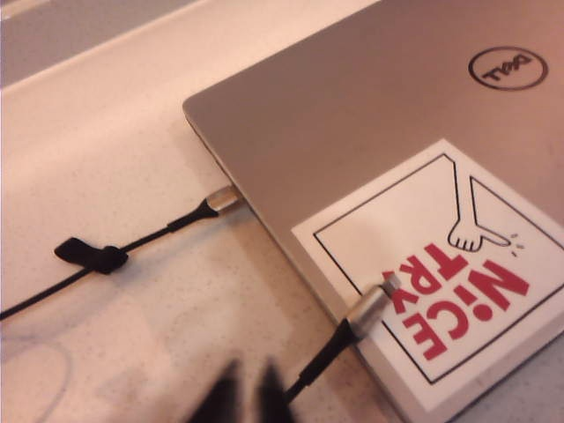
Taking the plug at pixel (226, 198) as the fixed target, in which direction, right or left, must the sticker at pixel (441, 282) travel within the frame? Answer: left
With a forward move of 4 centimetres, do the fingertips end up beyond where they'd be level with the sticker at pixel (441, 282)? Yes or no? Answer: no
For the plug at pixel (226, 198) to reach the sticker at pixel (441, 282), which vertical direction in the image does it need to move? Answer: down
